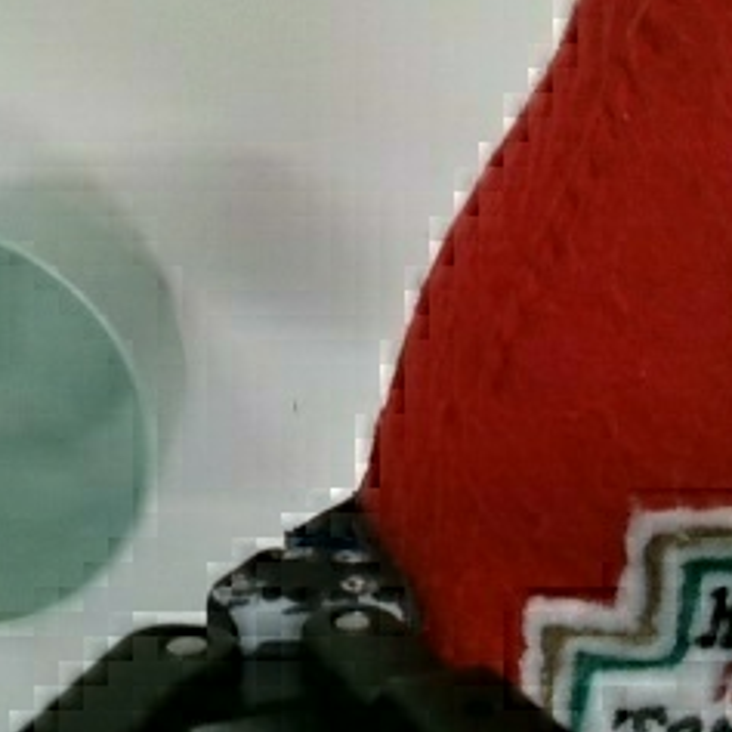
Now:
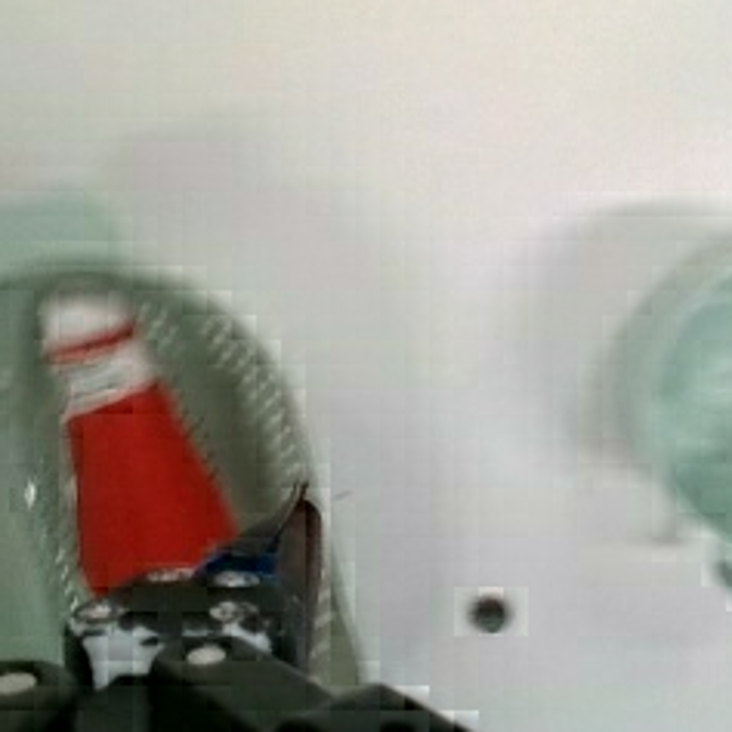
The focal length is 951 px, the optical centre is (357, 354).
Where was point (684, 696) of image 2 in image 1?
out of view
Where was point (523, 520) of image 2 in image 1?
out of view
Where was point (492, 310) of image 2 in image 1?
out of view
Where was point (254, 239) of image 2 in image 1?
out of view
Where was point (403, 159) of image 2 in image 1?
out of view
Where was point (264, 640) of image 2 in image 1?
on the gripper
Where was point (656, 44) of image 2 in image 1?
out of view
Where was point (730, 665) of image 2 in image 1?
out of view
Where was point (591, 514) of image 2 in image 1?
out of view
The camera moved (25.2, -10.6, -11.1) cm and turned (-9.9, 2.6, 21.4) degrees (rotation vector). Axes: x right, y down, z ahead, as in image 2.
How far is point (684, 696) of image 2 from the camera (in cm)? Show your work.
In image 1: out of view, so can't triangulate
Depth by eye ≈ 42.6 cm
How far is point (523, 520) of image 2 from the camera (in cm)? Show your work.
In image 1: out of view, so can't triangulate
Depth by eye ≈ 42.3 cm
